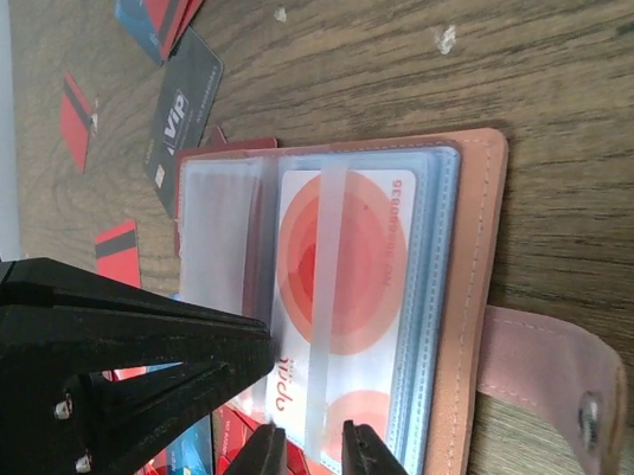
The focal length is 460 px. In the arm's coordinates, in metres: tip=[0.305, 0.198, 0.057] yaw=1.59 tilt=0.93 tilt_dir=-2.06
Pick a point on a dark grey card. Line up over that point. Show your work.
Dark grey card: at (193, 70)
Where the gripper would land: (419, 416)
Offset right in the image ≈ -0.133 m
Offset up in the image ≈ 0.131 m
Image right, in the arm's axes = (cos(yaw), sin(yaw)) = (cos(1.59), sin(1.59)) = (-0.019, 1.000)
Image up, in the arm's axes = (-sin(yaw), cos(yaw)) = (-1.000, -0.019)
Move = offset right × image right + offset up × image up = -0.133 × (-0.019, 1.000) + 0.131 × (-1.000, -0.019) = (-0.128, -0.135) m
Goal = tip + move = (0.305, 0.198) + (-0.128, -0.135) = (0.177, 0.063) m
Length of the move = √((-0.128)² + (-0.135)²) = 0.186 m
Lined up already (within 0.02 m)? 0.186 ≥ 0.02, so no
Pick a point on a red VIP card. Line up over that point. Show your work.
Red VIP card: at (75, 107)
Where the gripper would land: (419, 416)
Offset right in the image ≈ -0.345 m
Offset up in the image ≈ 0.170 m
Image right, in the arm's axes = (cos(yaw), sin(yaw)) = (cos(1.59), sin(1.59)) = (-0.019, 1.000)
Image up, in the arm's axes = (-sin(yaw), cos(yaw)) = (-1.000, -0.019)
Move = offset right × image right + offset up × image up = -0.345 × (-0.019, 1.000) + 0.170 × (-1.000, -0.019) = (-0.163, -0.348) m
Goal = tip + move = (0.305, 0.198) + (-0.163, -0.348) = (0.142, -0.150) m
Length of the move = √((-0.163)² + (-0.348)²) = 0.384 m
Lined up already (within 0.02 m)? 0.384 ≥ 0.02, so no
